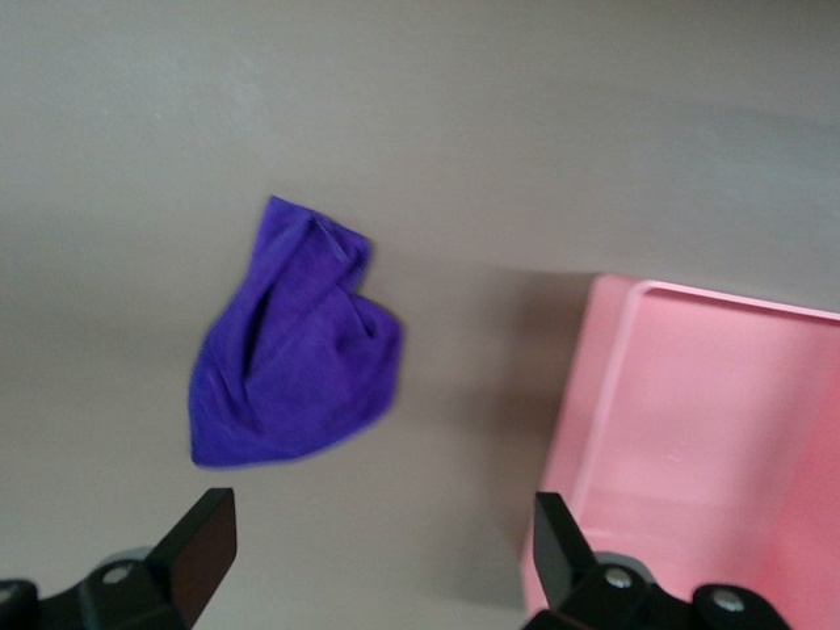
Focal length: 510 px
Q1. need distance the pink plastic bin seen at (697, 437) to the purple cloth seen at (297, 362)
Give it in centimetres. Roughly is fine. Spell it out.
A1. thirty-six centimetres

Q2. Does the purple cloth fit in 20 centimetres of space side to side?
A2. yes

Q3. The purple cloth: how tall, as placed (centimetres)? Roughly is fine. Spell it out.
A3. three centimetres

